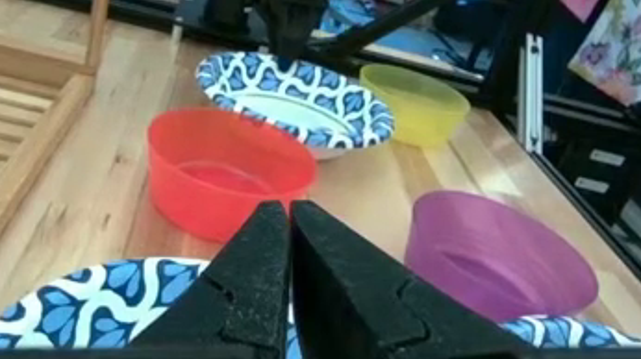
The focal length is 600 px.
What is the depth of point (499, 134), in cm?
73.1
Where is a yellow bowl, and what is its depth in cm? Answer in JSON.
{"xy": [430, 108], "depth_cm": 62.2}
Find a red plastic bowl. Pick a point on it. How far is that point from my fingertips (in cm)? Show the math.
Where the fingertips would meet: at (287, 230), depth ≈ 11.0 cm
Red plastic bowl: at (228, 163), depth ≈ 46.8 cm
Forward = object depth − fingertip depth = 46.8 − 11.0 = 35.8 cm
Right of the fingertips ≈ -1.2 cm
Down from the fingertips ≈ 1.1 cm
Distance = √(forward² + right² + down²) = √(35.8² + (-1.2)² + 1.1²) = 35.8 cm
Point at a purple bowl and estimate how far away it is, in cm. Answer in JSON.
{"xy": [488, 254], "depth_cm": 42.7}
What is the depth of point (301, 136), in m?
0.48
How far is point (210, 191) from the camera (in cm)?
36.7
